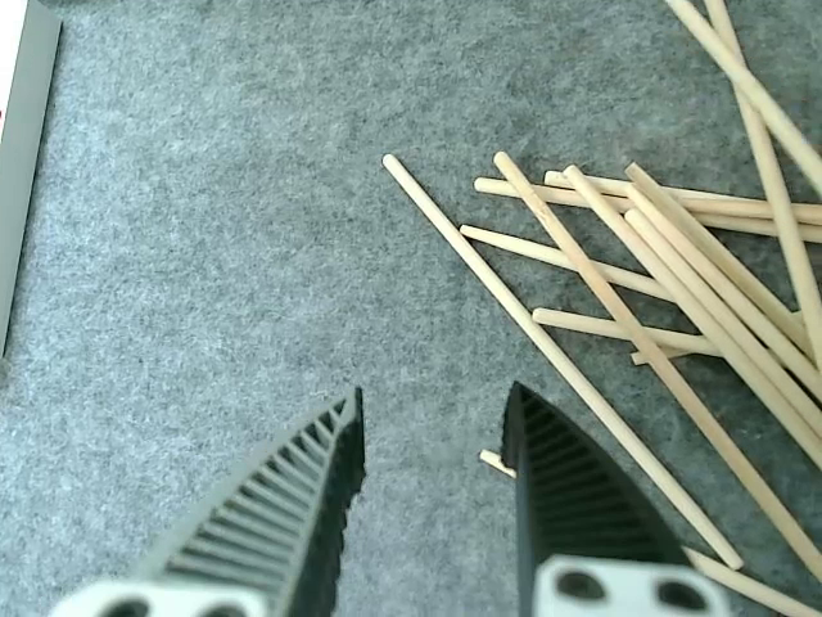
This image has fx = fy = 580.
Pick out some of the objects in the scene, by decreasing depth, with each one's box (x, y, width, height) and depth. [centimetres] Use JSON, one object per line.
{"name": "white box", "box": [0, 0, 60, 355], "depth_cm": 29.5}
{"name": "thin wooden stick", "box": [474, 177, 348, 66], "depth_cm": 23.1}
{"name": "thin wooden stick", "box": [532, 307, 189, 49], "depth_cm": 21.6}
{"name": "thin wooden stick", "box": [479, 450, 37, 28], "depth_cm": 21.3}
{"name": "thin wooden stick", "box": [460, 225, 212, 76], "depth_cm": 21.0}
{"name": "thin wooden stick", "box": [545, 171, 277, 54], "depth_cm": 20.6}
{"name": "thin wooden stick", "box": [628, 186, 194, 250], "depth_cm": 19.9}
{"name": "thin wooden stick", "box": [665, 0, 157, 195], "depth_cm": 19.8}
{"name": "thin wooden stick", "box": [625, 163, 187, 190], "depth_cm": 19.7}
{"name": "thin wooden stick", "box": [625, 211, 197, 258], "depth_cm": 19.4}
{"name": "thin wooden stick", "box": [705, 0, 117, 368], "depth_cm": 18.9}
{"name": "thin wooden stick", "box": [568, 167, 254, 411], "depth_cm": 18.6}
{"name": "thin wooden stick", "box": [683, 548, 139, 69], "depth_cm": 18.5}

